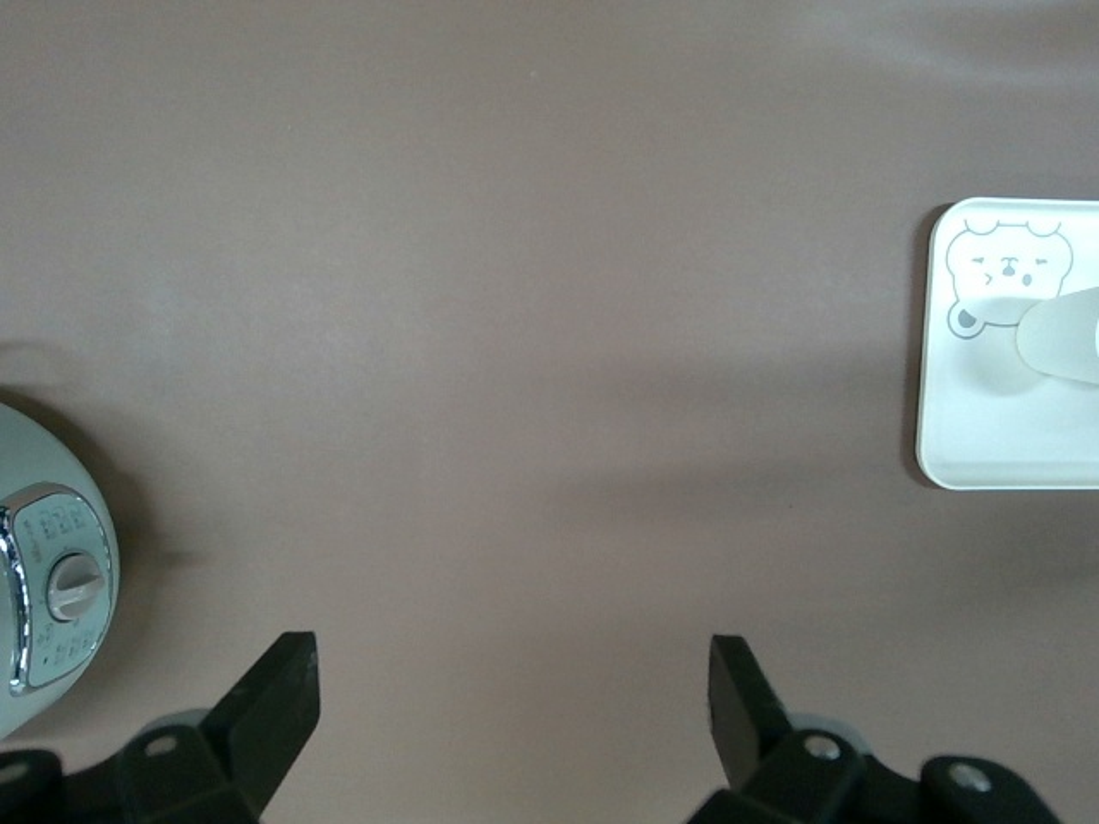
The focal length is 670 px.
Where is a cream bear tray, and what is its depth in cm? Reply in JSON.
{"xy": [1008, 387], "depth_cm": 51.7}
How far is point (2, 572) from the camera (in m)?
0.364
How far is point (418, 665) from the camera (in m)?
0.509
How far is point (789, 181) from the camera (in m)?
0.492
